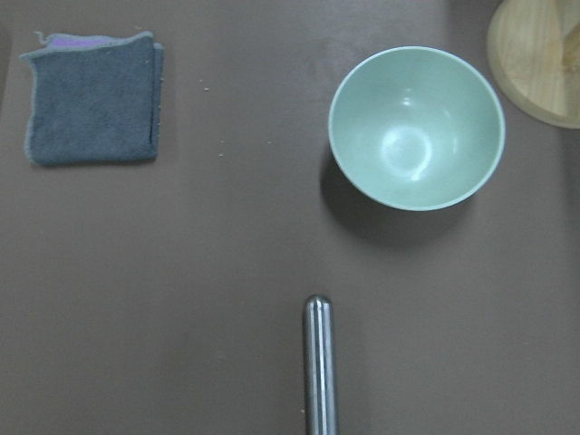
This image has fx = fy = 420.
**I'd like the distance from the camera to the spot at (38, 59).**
roughly 406 millimetres

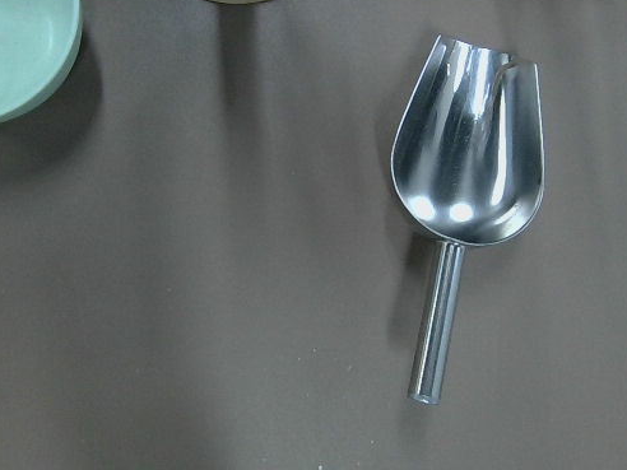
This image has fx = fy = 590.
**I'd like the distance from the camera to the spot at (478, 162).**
roughly 375 millimetres

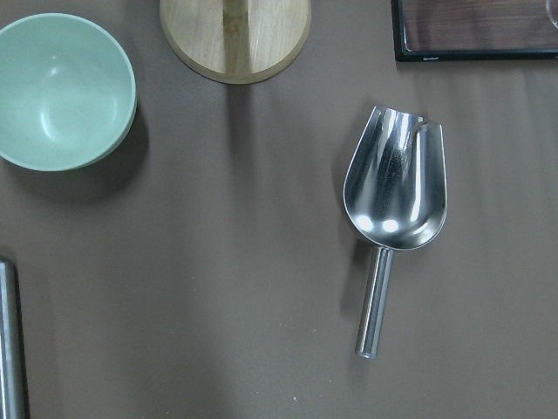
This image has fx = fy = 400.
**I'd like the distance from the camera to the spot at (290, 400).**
roughly 381 millimetres

